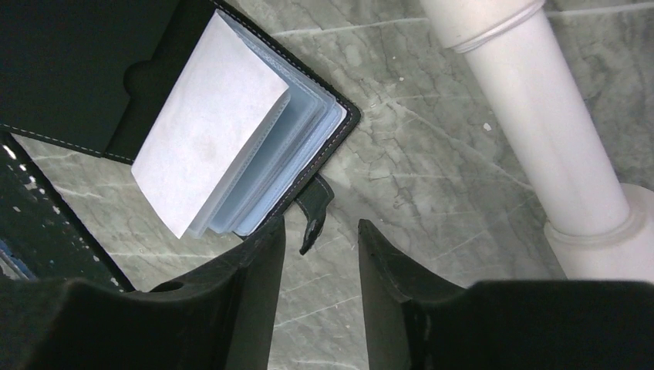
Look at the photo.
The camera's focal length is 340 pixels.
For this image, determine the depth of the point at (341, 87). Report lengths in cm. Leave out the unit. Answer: 16.6
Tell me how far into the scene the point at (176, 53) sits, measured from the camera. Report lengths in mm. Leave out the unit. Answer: 158
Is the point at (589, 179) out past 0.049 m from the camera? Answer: Yep
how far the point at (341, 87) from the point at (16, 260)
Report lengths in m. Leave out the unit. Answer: 0.263
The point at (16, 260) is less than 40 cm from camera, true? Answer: Yep
